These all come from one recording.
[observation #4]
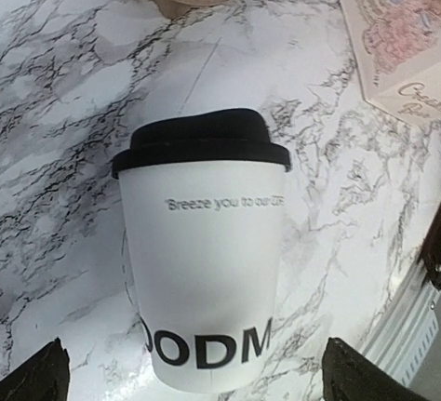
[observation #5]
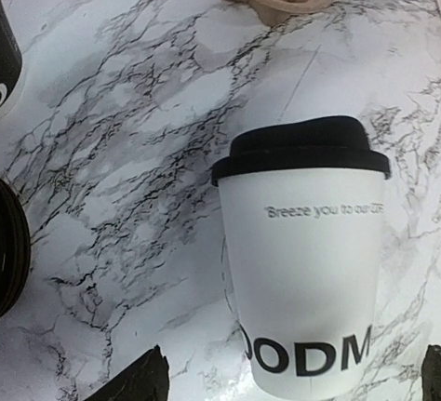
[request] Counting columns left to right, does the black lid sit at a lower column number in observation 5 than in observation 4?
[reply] No
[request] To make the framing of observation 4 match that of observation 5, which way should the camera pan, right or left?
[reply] Left
